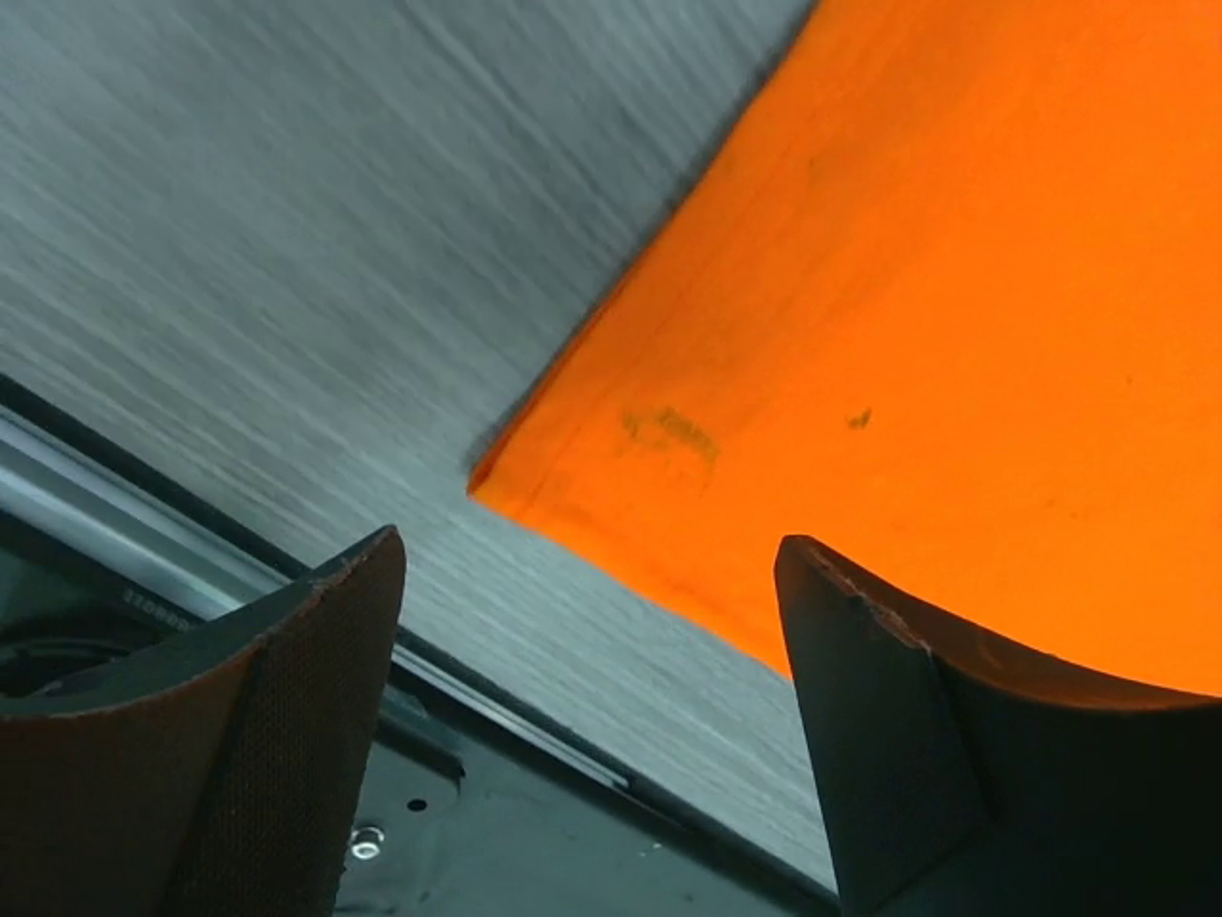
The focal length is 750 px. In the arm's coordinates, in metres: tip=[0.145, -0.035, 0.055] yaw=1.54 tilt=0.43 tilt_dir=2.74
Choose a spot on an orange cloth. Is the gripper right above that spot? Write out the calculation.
Orange cloth: at (919, 335)
Spot straight below the gripper: (567, 451)
Gap right in the picture: about 0.090 m
Gap up in the picture: about 0.027 m
Picture right, in the arm's axes = (cos(yaw), sin(yaw)) = (cos(1.54), sin(1.54)) = (0.031, 1.000)
Picture up, in the arm's axes = (-sin(yaw), cos(yaw)) = (-1.000, 0.031)
Move = gap right * picture right + gap up * picture up = 0.090 * (0.031, 1.000) + 0.027 * (-1.000, 0.031) = (-0.024, 0.091) m
New position = tip + move = (0.145, -0.035) + (-0.024, 0.091) = (0.121, 0.056) m
Length of the move = sqrt((-0.024)^2 + 0.091^2) = 0.094 m
Lined up (within 0.02 m)? 0.094 >= 0.02, so no
